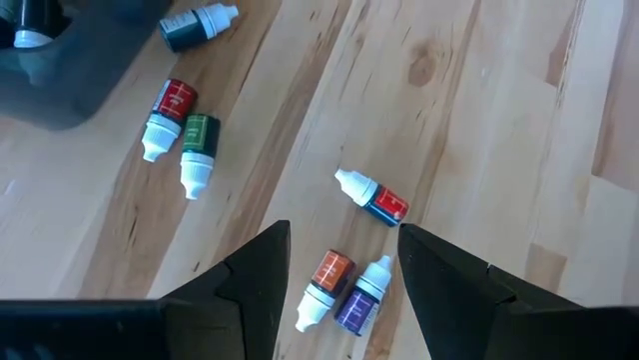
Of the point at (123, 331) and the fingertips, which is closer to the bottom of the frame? The point at (123, 331).
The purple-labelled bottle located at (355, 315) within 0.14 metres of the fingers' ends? Yes.
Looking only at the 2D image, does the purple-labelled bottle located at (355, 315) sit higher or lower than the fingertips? Lower.
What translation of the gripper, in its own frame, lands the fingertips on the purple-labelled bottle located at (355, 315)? Right 0.009 metres; down 0.076 metres; forward 0.049 metres.
